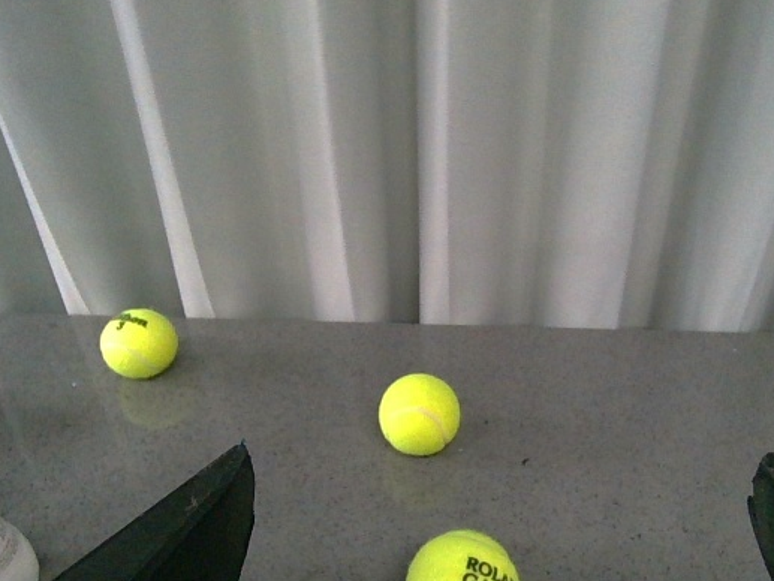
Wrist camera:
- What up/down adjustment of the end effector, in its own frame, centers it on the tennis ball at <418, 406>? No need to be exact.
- 22 cm down.
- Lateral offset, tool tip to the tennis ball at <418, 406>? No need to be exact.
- 3 cm to the left.
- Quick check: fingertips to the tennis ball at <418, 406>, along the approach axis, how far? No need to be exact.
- 31 cm.
